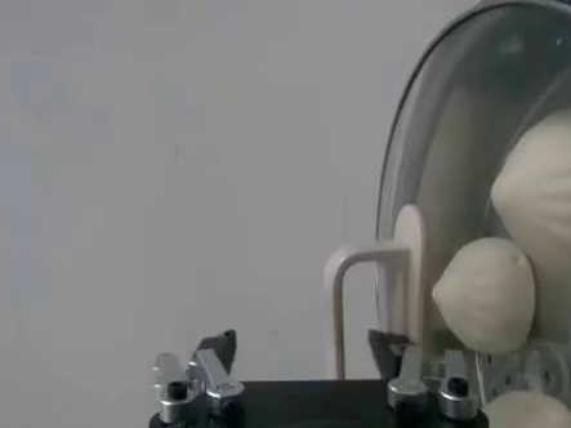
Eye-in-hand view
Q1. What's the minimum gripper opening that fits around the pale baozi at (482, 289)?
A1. About 6.4 cm, judging by the image.

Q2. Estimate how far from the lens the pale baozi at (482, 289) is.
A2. 26.6 cm from the camera.

